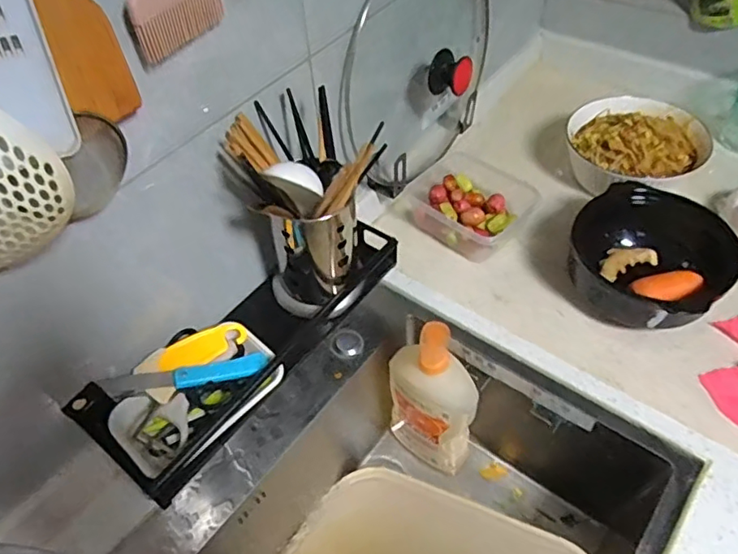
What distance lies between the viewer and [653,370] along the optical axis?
2.256 feet

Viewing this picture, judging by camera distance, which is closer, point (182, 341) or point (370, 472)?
point (182, 341)

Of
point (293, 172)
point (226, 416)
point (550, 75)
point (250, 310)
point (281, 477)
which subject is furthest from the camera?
point (550, 75)

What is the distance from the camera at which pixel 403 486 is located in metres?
0.75

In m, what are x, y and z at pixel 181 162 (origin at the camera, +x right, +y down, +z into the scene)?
(-0.179, -0.109, 0.536)

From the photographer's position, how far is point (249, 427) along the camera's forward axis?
0.67 metres

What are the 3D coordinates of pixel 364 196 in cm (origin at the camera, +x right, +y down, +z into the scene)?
(-0.7, -11.6, 82.5)

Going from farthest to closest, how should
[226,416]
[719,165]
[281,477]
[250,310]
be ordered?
[719,165] > [281,477] > [250,310] > [226,416]

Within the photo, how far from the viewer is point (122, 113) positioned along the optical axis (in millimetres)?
445

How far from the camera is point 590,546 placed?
770mm

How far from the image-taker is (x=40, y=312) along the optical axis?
1.627ft

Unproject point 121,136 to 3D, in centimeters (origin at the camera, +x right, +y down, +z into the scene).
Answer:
(-20.0, -11.3, 45.1)

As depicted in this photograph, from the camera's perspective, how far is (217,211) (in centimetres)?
61.4

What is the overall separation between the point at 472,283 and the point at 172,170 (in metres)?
0.43

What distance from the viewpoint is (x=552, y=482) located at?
31.42 inches

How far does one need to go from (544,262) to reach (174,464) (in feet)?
1.84

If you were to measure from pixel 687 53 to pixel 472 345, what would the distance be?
61.5cm

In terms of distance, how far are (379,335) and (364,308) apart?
0.137ft

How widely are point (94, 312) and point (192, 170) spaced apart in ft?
0.56

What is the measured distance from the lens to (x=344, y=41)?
639 millimetres

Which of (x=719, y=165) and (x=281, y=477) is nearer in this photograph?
(x=281, y=477)

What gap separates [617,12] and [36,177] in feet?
3.15
